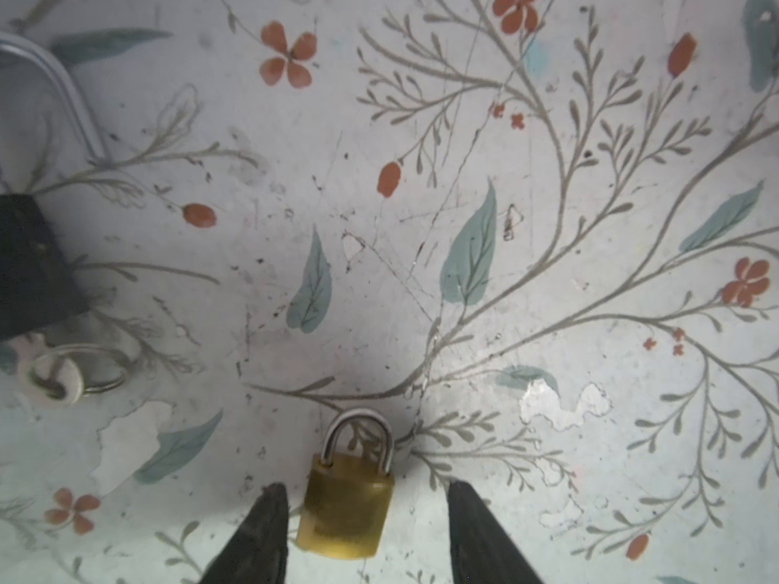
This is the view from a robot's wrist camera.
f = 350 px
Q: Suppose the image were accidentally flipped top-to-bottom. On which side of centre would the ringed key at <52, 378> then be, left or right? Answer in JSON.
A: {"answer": "left"}
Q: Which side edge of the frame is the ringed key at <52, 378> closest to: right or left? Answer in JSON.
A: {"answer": "left"}
